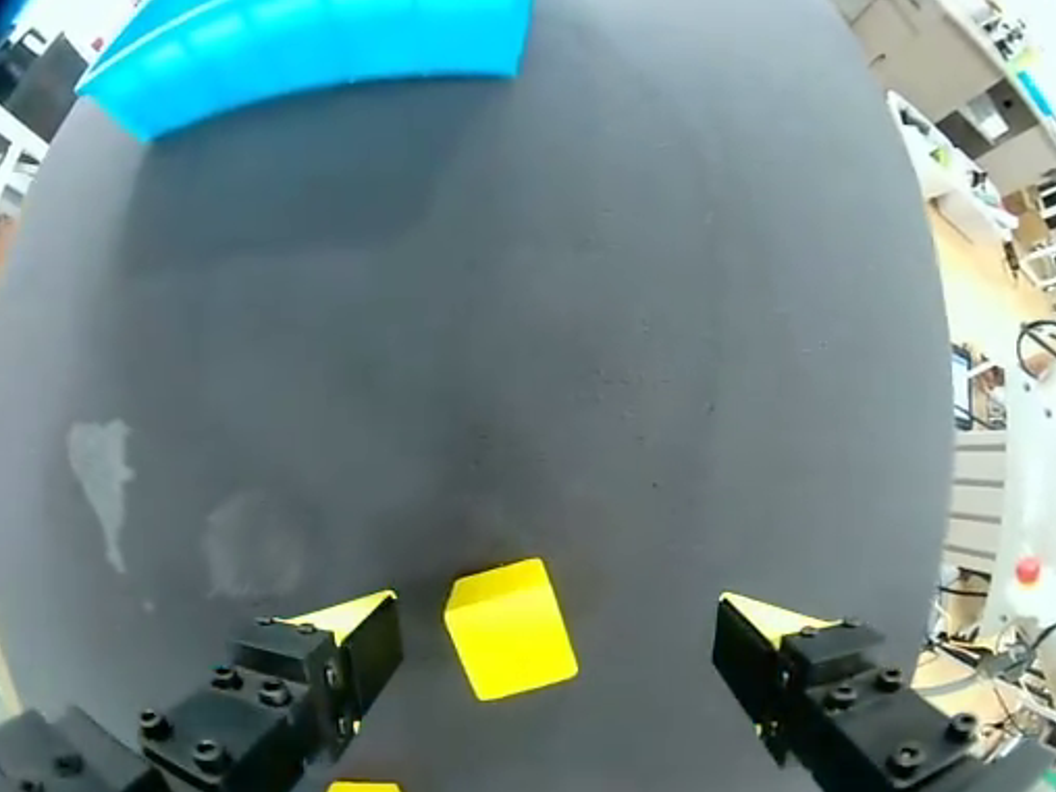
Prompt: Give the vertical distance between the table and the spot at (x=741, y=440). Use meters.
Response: 0.000

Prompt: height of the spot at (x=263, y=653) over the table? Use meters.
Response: 0.073

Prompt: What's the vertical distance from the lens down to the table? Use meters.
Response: 0.139

